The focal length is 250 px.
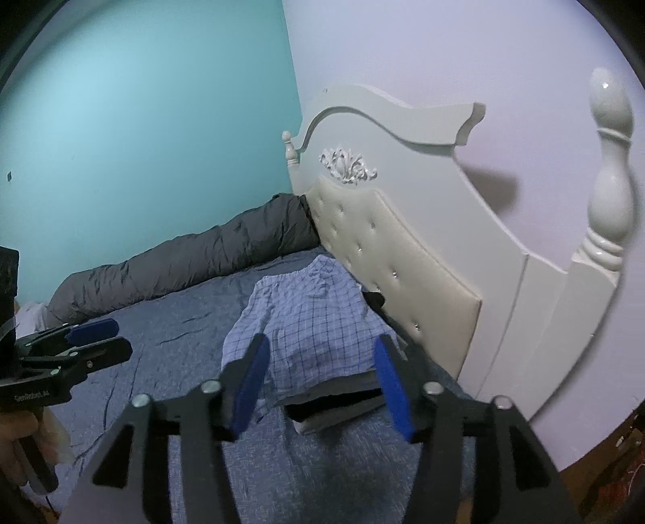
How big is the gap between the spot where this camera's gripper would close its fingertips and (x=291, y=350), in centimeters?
17.0

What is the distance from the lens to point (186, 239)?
3.634 feet

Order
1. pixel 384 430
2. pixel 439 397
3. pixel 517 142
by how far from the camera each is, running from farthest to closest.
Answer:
pixel 384 430 → pixel 517 142 → pixel 439 397

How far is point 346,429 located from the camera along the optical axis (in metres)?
0.400

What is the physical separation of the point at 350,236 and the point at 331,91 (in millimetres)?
426

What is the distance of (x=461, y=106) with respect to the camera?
23.3 centimetres

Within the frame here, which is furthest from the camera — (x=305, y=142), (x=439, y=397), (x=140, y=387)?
(x=305, y=142)

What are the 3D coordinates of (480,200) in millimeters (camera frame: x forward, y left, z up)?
(289, -224, 108)

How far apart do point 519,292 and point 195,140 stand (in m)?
1.407

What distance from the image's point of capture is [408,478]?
286 mm

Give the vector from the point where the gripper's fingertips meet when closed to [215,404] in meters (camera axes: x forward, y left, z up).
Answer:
(-0.057, 0.038, -0.008)

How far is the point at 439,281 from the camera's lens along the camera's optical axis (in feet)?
1.363

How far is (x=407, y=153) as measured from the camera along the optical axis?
1.292 ft

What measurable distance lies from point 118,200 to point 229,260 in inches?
32.58

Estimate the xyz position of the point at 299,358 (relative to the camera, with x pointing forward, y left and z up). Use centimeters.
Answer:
(28.2, 2.7, -9.6)

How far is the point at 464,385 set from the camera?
1.420 feet

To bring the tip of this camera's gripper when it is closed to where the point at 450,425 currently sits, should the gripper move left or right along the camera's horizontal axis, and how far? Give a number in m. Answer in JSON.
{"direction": "right", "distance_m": 0.039}

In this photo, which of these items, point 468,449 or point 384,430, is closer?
point 468,449

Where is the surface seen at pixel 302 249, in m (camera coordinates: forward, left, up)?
(1.079, 0.087, 0.118)

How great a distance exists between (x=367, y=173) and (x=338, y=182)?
18.8 cm

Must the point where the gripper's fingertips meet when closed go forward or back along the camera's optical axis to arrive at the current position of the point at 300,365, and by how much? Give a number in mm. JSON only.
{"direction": "forward", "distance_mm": 148}

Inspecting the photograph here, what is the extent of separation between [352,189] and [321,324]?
45.8cm

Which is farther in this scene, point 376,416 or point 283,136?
point 283,136

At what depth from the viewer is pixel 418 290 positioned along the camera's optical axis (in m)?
0.488

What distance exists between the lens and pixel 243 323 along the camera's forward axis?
1.150ft

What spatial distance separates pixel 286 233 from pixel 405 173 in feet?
2.222

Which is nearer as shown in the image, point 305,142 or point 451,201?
point 451,201
